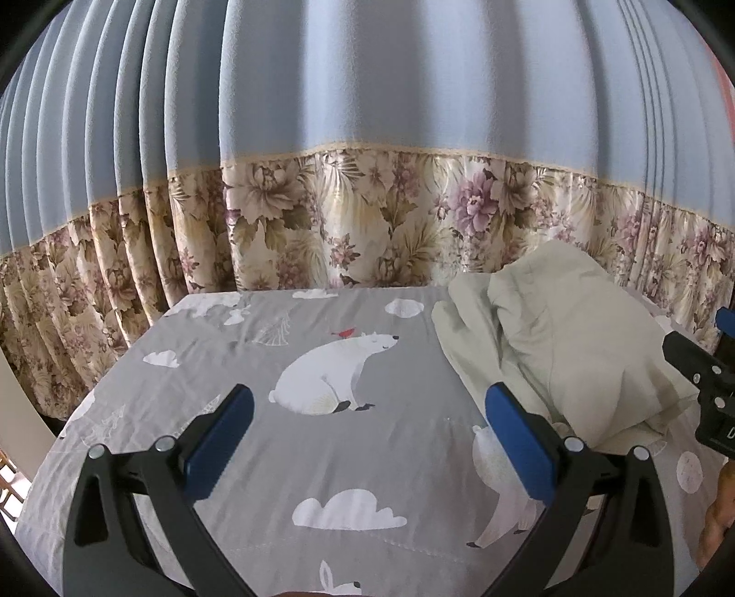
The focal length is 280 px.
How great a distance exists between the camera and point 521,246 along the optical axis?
1.928ft

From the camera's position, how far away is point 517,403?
0.290 ft

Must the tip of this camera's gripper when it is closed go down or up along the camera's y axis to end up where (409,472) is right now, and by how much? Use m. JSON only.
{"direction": "down", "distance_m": 0.100}

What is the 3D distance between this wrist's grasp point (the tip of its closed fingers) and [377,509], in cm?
12.0

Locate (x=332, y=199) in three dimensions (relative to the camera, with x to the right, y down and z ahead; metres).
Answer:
(-0.060, -0.172, 0.449)

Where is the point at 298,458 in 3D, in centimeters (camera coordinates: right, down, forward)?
(-5.8, 13.1, 20.5)

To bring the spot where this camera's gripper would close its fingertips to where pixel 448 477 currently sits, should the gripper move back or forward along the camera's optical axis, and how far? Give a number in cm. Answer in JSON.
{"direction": "forward", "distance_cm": 5.3}

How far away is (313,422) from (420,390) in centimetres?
11.0

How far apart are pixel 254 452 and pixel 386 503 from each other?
12.0cm

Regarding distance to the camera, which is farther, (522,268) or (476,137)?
(476,137)

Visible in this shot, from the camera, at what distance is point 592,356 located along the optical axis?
180 mm

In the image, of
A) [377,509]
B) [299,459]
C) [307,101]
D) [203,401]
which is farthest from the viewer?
[307,101]

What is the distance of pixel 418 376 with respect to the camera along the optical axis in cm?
29.2

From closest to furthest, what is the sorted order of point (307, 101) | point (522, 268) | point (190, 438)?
point (190, 438), point (522, 268), point (307, 101)

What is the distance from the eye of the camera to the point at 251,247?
499mm

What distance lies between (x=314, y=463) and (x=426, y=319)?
0.837ft

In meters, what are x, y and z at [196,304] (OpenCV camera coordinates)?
(-0.327, 0.004, 0.465)

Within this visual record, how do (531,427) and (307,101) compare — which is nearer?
(531,427)

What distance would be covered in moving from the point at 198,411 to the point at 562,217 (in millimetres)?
726

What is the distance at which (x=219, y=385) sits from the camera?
0.279 meters

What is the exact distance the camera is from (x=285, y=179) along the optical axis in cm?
51.4

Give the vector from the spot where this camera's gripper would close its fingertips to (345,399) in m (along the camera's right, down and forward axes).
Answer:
(-0.022, 0.062, 0.137)

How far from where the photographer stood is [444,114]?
0.435 m

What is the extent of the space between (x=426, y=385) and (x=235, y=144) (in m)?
0.487

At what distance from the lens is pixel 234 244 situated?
0.480m

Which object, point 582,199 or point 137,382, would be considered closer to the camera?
point 137,382

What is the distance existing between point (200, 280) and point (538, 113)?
0.809m
